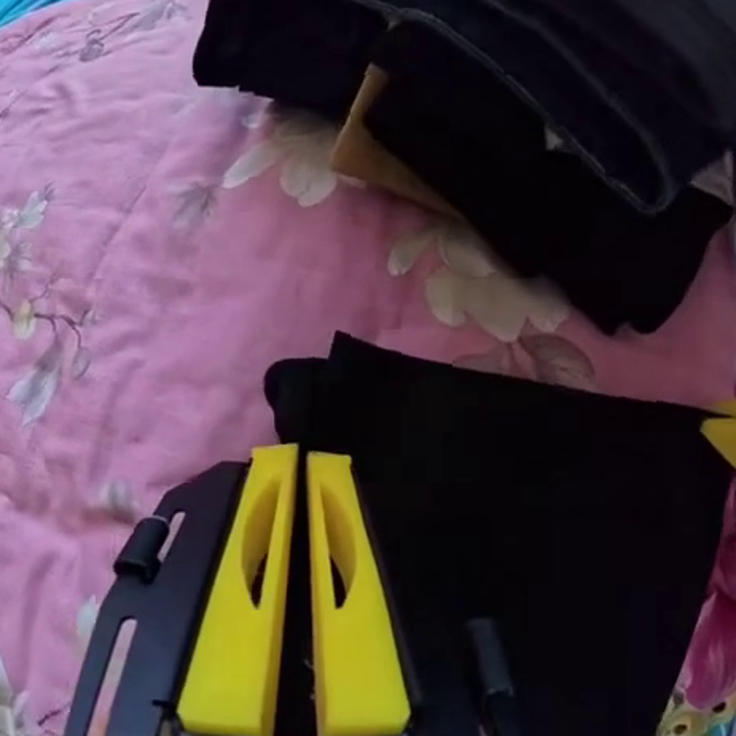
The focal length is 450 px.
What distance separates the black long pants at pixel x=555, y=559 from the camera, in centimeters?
Depth: 22 centimeters.
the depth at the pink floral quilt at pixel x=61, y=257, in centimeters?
Roughly 29 centimeters.
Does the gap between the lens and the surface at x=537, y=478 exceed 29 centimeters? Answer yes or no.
no
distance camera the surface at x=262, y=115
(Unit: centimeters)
About 31 centimeters from the camera.
